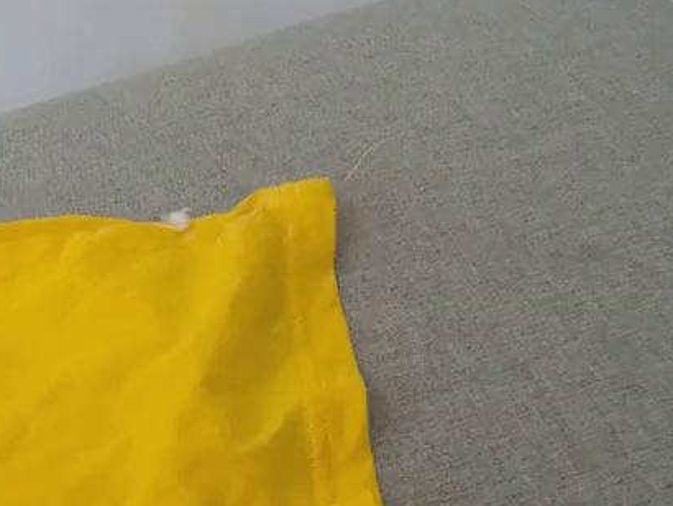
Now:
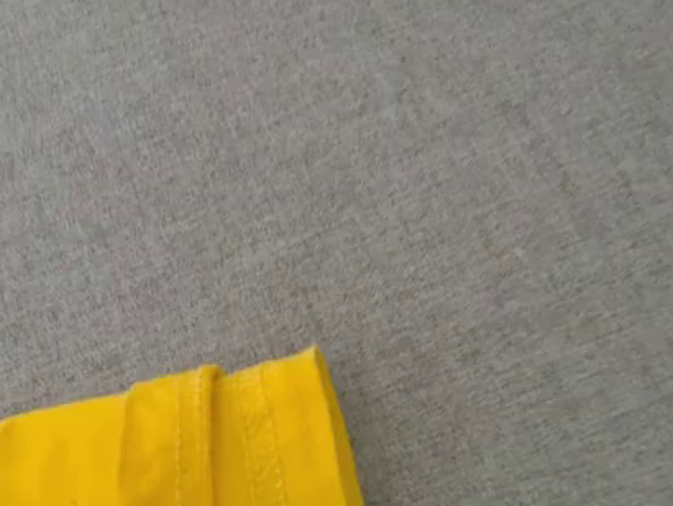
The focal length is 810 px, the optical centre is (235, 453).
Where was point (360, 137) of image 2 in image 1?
[395, 375]
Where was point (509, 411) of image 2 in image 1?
out of view
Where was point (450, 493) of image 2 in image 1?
out of view
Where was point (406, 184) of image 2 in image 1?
[433, 416]
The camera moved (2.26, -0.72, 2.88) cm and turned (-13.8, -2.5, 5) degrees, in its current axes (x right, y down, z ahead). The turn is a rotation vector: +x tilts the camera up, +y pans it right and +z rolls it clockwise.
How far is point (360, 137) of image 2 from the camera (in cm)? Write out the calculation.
In image 1: (395, 375)
Lens distortion: small
Corrected for the turn = (395, 375) rotated by (13.8, 2.5, -5) degrees = (426, 151)
Disparity in x = 426 - 360 = 66 px
Pixels from centre = 426 - 235 = 191 px
Depth = (focal length * move right - pixels from centre * move ahead) / disparity = (810 * 2.26 - 191 * 2.88) / 66 = (1830.6 - 550.08) / 66 = 1280.52 / 66 = 19.4 cm
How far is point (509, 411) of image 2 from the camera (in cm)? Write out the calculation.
In image 1: out of view, so can't triangulate
Depth ~ 16.3 cm
